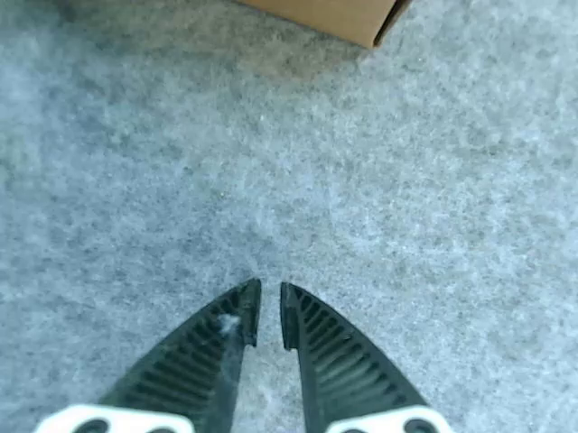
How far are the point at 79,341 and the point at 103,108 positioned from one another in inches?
2.90

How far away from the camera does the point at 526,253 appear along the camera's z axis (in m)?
0.14

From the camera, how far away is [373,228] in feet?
0.46

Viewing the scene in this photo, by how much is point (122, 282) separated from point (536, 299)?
5.48 inches

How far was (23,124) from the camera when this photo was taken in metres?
0.13

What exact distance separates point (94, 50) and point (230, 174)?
6.1 cm

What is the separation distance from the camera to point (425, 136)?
144 millimetres

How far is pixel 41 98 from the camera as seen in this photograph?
0.13 metres

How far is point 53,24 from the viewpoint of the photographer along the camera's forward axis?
0.442 feet

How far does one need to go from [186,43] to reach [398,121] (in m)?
0.08

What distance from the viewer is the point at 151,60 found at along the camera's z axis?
0.14m

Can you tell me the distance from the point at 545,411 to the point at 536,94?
11.3 centimetres

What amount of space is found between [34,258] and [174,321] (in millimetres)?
47

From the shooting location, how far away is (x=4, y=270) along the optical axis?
124 millimetres

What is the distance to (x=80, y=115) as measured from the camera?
0.13 metres

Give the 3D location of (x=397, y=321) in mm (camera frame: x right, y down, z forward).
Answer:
(33, 35, 137)

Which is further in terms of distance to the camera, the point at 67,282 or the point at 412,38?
the point at 412,38

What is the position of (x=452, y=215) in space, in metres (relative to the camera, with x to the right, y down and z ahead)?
(0.053, -0.001, 0.143)

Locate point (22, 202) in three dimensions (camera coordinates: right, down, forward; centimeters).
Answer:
(-8.7, -0.4, 12.7)
